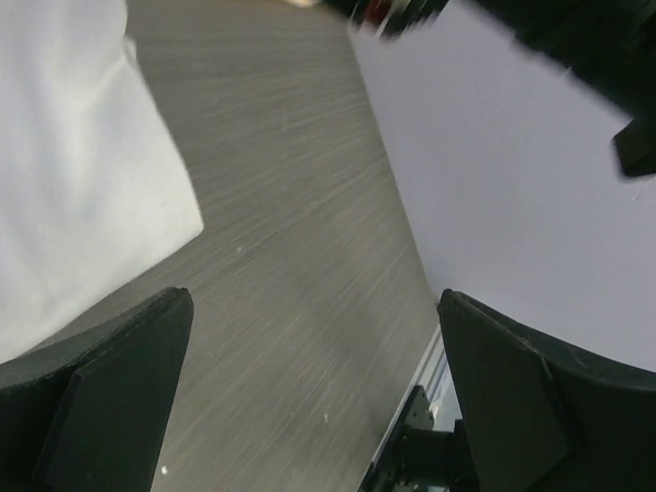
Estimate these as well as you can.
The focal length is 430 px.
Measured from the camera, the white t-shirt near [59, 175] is twenty-three centimetres away.
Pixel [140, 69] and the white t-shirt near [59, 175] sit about twelve centimetres from each other.
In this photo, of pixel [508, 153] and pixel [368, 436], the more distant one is pixel [508, 153].
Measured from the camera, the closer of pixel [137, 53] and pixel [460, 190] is pixel [137, 53].
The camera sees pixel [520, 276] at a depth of sixty-nine centimetres.
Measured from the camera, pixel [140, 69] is thirty-one centimetres away.
